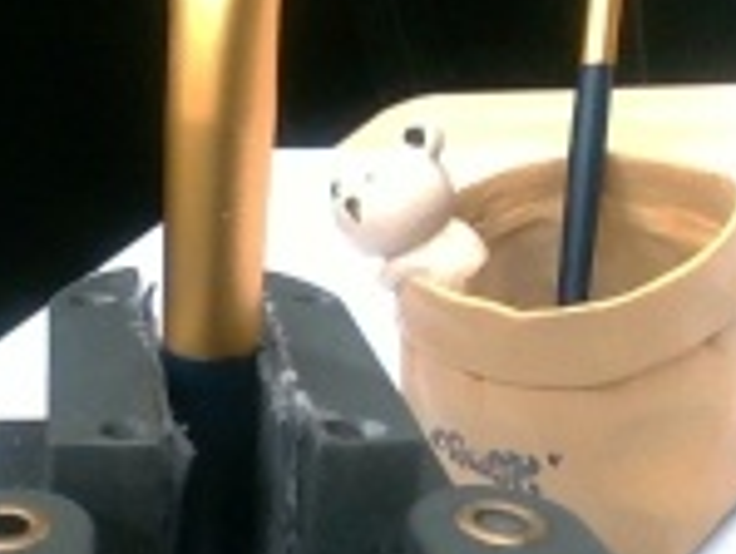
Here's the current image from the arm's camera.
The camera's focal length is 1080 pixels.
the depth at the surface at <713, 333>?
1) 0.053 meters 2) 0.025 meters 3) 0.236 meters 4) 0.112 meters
3) 0.236 meters
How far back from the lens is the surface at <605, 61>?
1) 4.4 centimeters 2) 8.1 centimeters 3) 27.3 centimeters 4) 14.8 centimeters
3) 27.3 centimeters
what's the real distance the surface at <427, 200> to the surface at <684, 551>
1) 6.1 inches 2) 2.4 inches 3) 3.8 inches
3) 3.8 inches
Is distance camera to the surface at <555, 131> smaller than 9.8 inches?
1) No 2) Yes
1) No
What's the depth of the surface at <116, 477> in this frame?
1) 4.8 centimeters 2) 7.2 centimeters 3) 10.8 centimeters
2) 7.2 centimeters
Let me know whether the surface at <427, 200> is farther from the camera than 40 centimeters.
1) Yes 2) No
2) No
